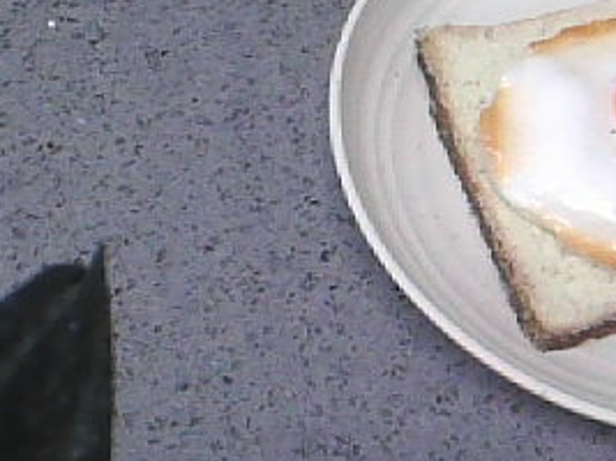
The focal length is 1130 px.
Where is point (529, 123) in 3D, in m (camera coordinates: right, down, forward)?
(0.064, -0.031, 0.324)

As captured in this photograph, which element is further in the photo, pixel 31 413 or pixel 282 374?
pixel 282 374

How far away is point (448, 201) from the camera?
1.116 ft

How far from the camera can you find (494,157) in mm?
321

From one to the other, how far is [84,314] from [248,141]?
10.15 inches

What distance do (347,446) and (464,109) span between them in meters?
0.102

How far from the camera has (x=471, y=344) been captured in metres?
0.292

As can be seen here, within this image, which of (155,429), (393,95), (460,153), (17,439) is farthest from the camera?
(393,95)

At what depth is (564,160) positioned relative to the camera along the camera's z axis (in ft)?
1.046

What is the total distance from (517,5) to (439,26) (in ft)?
0.101

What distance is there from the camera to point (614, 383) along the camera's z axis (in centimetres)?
30.7

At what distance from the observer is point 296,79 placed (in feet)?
1.200

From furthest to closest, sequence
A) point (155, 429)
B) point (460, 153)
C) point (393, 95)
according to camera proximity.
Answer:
point (393, 95) > point (460, 153) > point (155, 429)

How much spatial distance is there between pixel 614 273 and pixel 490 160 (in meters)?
0.047

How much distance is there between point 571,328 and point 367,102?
0.308ft

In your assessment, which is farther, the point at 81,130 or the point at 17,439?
the point at 81,130

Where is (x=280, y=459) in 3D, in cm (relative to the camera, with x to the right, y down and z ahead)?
(-0.6, 5.8, 30.7)

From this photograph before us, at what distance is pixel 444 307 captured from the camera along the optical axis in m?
0.305

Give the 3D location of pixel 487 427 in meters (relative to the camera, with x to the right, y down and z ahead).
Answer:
(0.048, 0.052, 0.310)

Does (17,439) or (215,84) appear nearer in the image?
(17,439)

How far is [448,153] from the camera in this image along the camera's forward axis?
344 mm

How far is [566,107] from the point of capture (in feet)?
1.071
